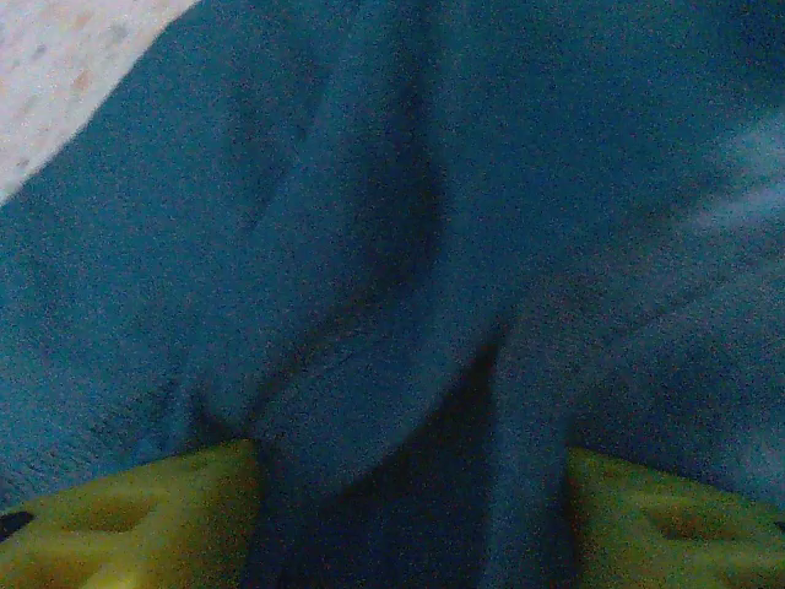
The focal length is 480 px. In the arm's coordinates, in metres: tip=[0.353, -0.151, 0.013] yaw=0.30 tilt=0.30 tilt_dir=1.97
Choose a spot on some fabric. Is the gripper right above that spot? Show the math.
Fabric: pixel (325, 201)
Where the gripper would land: (398, 469)
Error right in the picture ≈ -0.012 m
Error up in the picture ≈ 0.051 m
Picture right, in the arm's axes = (cos(yaw), sin(yaw)) = (cos(0.30), sin(0.30)) = (0.955, 0.296)
Picture up, in the arm's axes = (-sin(yaw), cos(yaw)) = (-0.296, 0.955)
Move = error right · picture right + error up · picture up = -0.012 · (0.955, 0.296) + 0.051 · (-0.296, 0.955) = (-0.027, 0.045) m
New position = tip + move = (0.353, -0.151) + (-0.027, 0.045) = (0.326, -0.106) m
Length of the move = √((-0.027)² + 0.045²) = 0.052 m
Lined up (within 0.02 m)? 0.052 ≥ 0.02, so no
